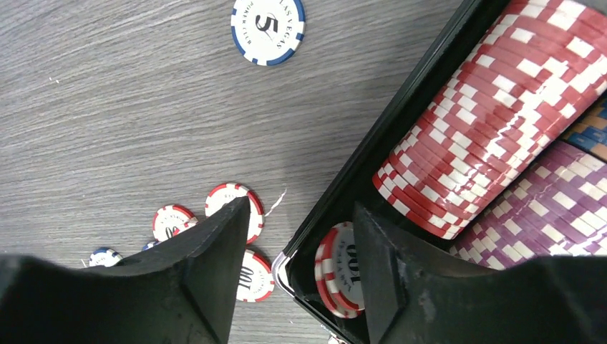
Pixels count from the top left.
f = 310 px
[INFO] pixel column 39, row 24 behind pixel column 400, row 132 (depth): 80 millimeters.
[INFO] farther of pixel column 175, row 305 and pixel column 68, row 87: Pixel column 68, row 87.
[INFO] Distance (pixel column 400, row 132, pixel column 15, row 109): 281 millimeters.
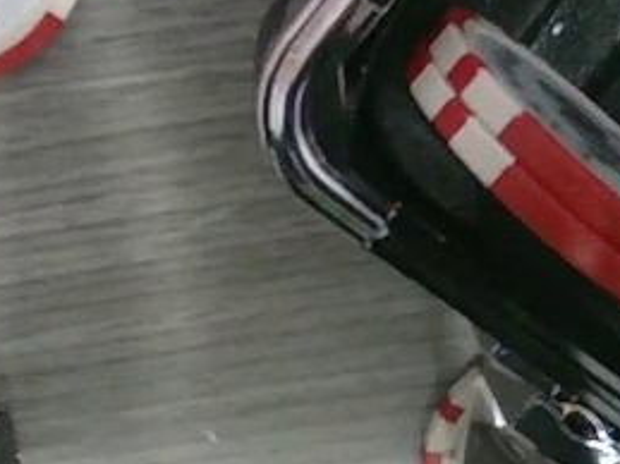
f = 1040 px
[INFO] farther of pixel column 501, row 154 and pixel column 92, row 99: Pixel column 92, row 99.
[INFO] Distance (pixel column 92, row 99, pixel column 118, row 214): 16 millimeters.
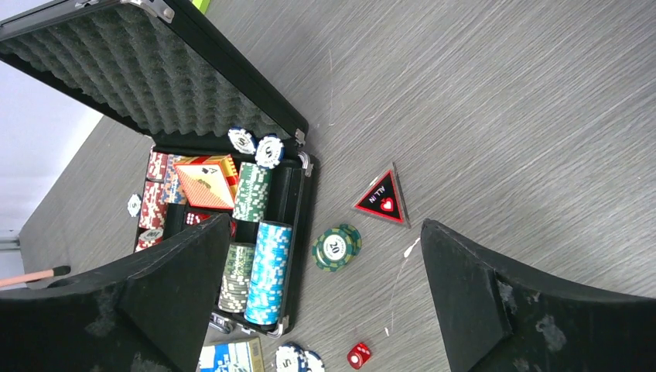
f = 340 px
[INFO] farther of pixel column 196, row 146 and pixel column 473, row 351: Pixel column 196, row 146.
[INFO] Distance (pixel column 473, row 351, pixel column 62, row 128): 841 millimeters.
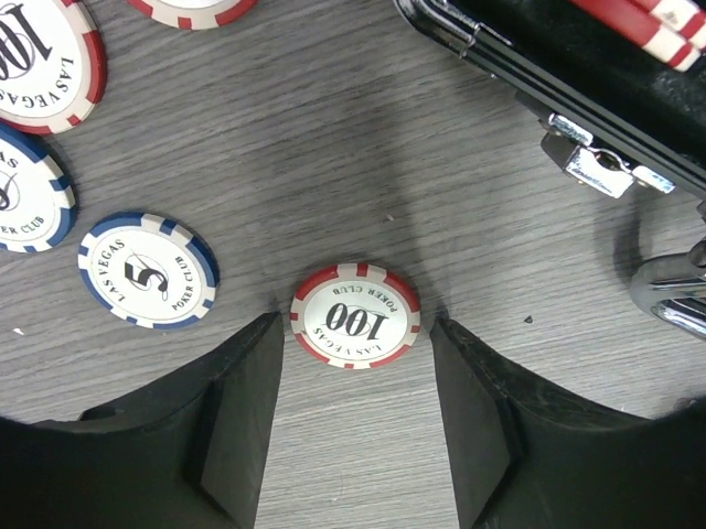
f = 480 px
[INFO] farther of pixel column 642, row 377 and pixel column 592, row 52: Pixel column 642, row 377.
[INFO] Distance (pixel column 592, row 52, pixel column 566, row 158): 19 millimeters.
